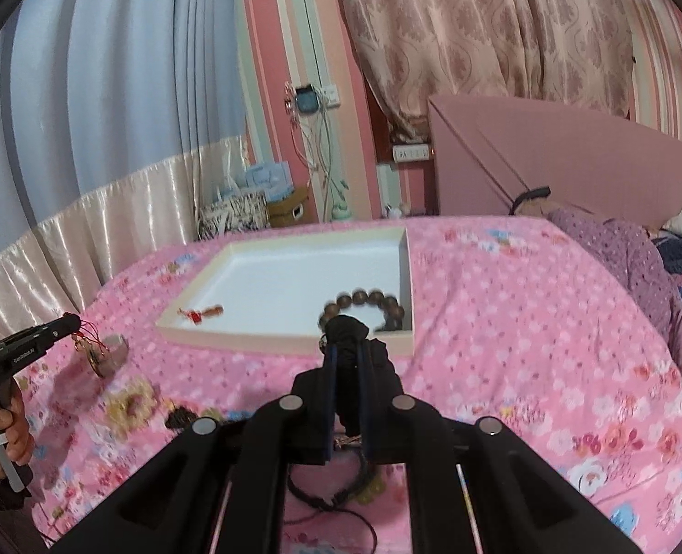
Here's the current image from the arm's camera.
1. I'd like to know which is nearer the camera: the point at column 468, row 266 or the point at column 334, row 74.
The point at column 468, row 266.
2. Which is at a greater distance from the camera, the point at column 420, row 197 or the point at column 388, row 487?
The point at column 420, row 197.
3. Straight-line distance, the point at column 343, row 203 to the point at column 148, row 111?
~34.1 inches.
4. What distance separates the point at column 343, row 203 from the camera?
~47.6 inches.
5. Tell me how far into the scene the point at column 148, row 111 sits, measured from the camera.
~21.8 inches.
6. please estimate depth for the point at column 306, row 483
~6.7 inches.
